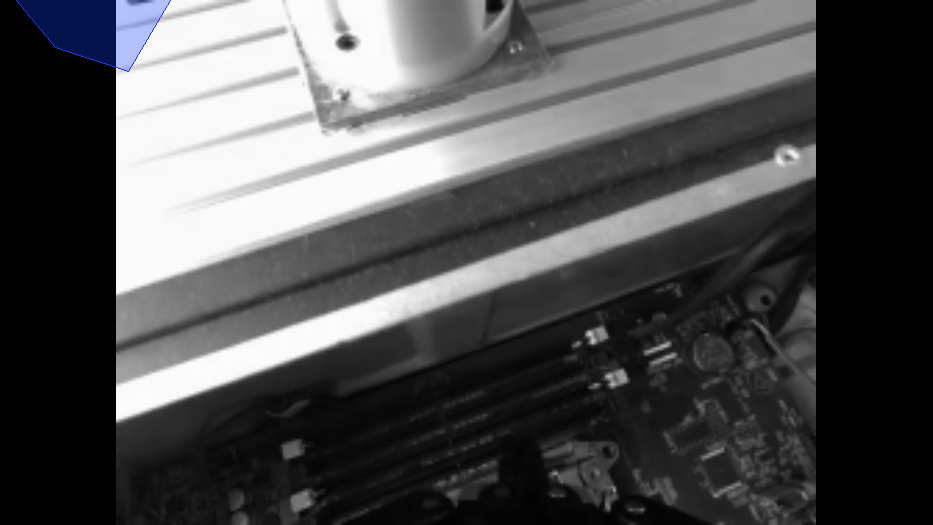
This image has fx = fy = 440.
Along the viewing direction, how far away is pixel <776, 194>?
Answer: 3.1 inches
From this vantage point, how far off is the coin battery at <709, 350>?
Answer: 8.2 inches
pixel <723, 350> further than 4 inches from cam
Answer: yep
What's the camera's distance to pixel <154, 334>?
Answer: 2.5 inches
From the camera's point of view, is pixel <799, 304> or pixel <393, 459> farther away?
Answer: pixel <799, 304>
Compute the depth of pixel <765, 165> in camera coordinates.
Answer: 3.1 inches
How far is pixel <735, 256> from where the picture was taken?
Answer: 5.8 inches
